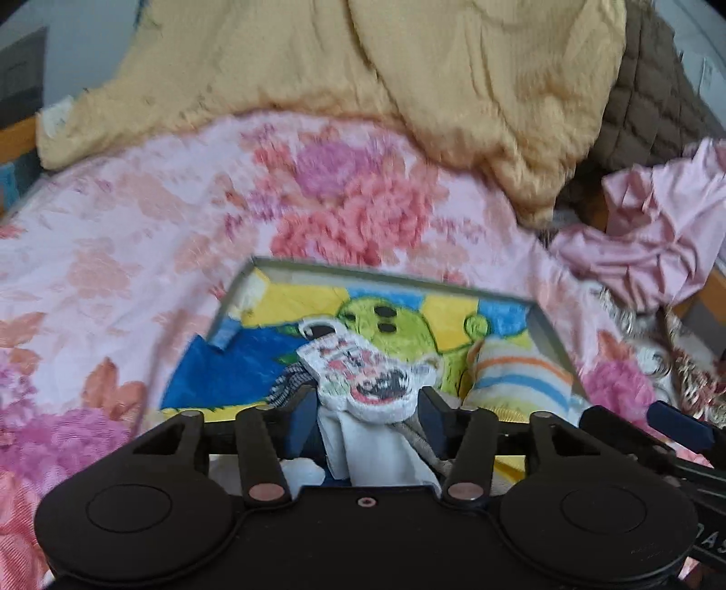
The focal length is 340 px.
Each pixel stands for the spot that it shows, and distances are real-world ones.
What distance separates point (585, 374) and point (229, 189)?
0.507 metres

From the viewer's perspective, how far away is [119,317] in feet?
0.813

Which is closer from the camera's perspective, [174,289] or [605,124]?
[174,289]

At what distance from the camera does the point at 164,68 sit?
20.35 inches

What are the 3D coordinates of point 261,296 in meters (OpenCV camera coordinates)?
(-0.115, -0.019, 0.356)

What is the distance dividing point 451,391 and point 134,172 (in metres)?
0.497

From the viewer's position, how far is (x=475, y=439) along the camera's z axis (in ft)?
0.268

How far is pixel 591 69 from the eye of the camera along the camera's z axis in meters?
0.425

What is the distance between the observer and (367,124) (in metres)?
0.544

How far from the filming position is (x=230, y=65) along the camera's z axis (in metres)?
0.484

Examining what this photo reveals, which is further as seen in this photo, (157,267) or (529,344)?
(529,344)

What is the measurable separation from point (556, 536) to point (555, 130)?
0.675 metres

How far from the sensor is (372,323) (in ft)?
1.184

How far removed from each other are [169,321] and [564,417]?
33.0 centimetres

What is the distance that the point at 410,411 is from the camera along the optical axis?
0.686 ft

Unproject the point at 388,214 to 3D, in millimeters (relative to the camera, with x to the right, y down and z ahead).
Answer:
(32, -147, 492)

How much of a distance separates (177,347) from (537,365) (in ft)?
0.970

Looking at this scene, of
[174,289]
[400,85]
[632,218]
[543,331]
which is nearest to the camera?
[174,289]

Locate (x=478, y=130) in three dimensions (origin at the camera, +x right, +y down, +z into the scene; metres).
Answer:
(0.183, -0.301, 0.481)

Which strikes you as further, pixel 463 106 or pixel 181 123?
pixel 463 106

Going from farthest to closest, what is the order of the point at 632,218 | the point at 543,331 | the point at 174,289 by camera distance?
the point at 632,218 > the point at 543,331 > the point at 174,289

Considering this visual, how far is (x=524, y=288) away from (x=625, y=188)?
0.325 metres

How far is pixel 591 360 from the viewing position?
0.337 metres
